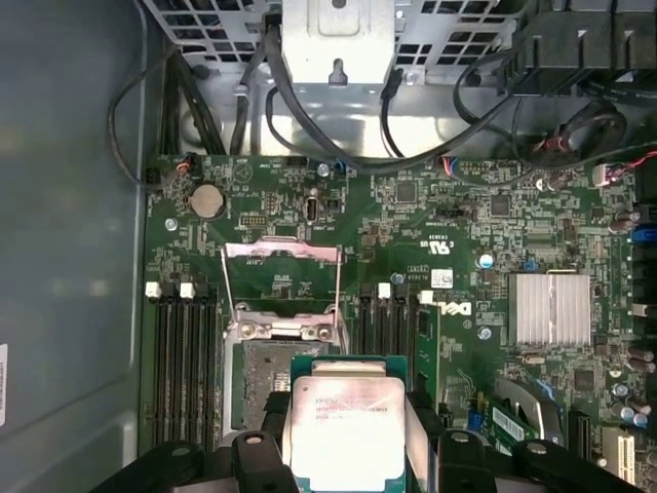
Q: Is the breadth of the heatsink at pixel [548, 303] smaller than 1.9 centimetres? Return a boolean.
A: false
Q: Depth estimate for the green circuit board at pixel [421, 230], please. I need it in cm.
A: about 25 centimetres
